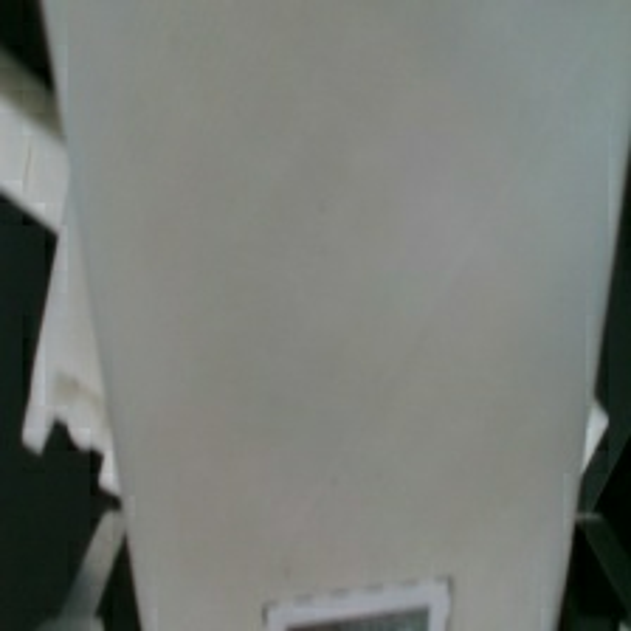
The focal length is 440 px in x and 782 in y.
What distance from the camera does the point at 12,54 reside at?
0.20m

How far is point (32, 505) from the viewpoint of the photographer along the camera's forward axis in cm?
24.6

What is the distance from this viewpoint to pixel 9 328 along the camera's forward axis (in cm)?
22.2

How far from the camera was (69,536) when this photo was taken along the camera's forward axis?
25.3 cm

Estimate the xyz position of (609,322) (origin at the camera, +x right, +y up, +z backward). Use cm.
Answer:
(17.0, -0.4, -26.1)

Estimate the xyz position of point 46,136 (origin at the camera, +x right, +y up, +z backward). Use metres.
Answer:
(-0.112, 0.040, -0.183)

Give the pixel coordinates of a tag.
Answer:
(353, 612)

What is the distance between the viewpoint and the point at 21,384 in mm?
230

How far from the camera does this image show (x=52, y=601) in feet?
0.85

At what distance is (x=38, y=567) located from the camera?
0.838 feet

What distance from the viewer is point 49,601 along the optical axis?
0.26m
